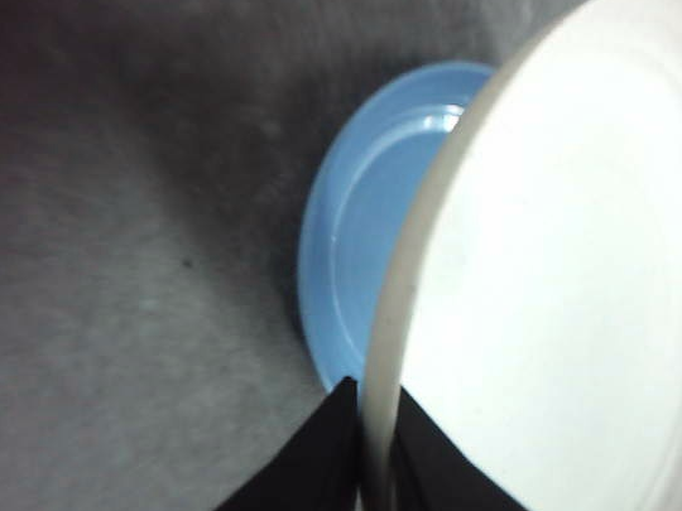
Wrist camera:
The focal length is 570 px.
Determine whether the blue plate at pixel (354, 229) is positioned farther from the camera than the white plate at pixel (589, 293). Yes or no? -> Yes
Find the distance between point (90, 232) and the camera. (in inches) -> 8.7
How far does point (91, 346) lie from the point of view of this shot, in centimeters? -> 22.3
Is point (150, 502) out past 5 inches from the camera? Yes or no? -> Yes
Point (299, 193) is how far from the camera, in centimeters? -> 26.5
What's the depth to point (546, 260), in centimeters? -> 17.1
